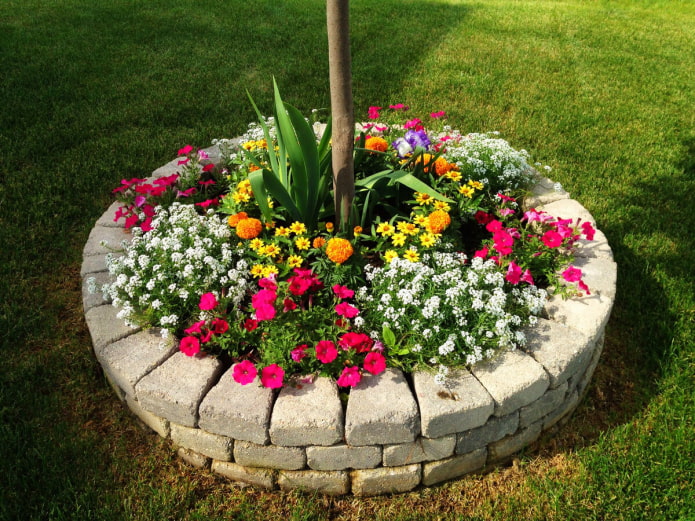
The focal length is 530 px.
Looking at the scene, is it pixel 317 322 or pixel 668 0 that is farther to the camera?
pixel 668 0

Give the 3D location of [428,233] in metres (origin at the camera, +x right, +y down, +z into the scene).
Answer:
(0.38, -0.13, 2.50)

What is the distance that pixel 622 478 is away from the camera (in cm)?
217

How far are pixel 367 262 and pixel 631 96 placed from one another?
4.43 meters

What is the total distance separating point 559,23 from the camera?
733cm

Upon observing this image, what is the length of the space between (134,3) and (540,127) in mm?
5855

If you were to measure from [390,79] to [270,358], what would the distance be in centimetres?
420

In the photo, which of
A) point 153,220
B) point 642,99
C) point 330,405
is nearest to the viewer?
point 330,405

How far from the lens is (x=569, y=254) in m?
2.62

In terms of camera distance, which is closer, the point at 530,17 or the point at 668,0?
the point at 530,17

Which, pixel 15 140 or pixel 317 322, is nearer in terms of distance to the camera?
pixel 317 322

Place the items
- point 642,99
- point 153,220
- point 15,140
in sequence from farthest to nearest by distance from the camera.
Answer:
point 642,99 > point 15,140 > point 153,220

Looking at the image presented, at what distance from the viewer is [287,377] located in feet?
6.82

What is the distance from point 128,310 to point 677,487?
2.36 m

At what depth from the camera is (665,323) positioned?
113 inches

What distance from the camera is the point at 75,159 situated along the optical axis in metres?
4.17

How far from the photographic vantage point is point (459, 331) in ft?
7.07

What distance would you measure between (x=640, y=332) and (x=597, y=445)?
0.83 meters

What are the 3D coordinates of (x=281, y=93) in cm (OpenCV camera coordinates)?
(-65, -164, 525)

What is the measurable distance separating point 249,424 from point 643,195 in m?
3.43

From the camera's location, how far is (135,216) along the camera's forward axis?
283 centimetres

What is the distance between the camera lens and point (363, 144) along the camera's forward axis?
2812 millimetres

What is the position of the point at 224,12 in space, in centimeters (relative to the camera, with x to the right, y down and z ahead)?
(-168, -338, 727)
